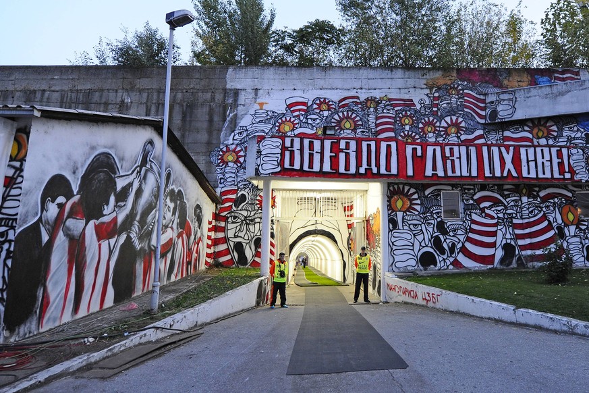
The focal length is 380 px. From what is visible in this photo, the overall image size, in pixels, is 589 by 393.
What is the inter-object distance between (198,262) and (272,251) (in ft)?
10.00

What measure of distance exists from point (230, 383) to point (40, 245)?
12.7 ft

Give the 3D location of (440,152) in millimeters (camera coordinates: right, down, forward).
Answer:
(5173, -1561, 13555)

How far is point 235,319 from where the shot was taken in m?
9.04

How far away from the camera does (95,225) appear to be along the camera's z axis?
7484 millimetres

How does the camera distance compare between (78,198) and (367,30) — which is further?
(367,30)

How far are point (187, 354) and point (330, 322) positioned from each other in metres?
3.66

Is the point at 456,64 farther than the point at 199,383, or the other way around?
the point at 456,64

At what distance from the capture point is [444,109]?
18.8 m

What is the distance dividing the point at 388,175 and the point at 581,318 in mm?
7200

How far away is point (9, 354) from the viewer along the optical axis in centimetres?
508

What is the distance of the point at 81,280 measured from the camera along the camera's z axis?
710 centimetres

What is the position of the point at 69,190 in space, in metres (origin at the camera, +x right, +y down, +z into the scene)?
(-3.90, -0.10, 6.66)

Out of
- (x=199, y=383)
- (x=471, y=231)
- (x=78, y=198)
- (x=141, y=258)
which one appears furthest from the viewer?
(x=471, y=231)

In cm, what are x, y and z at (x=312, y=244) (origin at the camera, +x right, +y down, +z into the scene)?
(134, 363, 2927)

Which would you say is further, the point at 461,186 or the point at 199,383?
the point at 461,186

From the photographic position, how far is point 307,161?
1295cm

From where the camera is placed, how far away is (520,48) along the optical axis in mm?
21953

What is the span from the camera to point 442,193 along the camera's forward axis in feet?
46.5

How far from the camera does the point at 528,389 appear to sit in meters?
4.15

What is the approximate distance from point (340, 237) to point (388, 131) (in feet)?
20.7

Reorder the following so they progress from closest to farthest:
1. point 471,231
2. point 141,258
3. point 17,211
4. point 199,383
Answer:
point 199,383 → point 17,211 → point 141,258 → point 471,231

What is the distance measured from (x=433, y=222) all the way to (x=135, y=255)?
398 inches
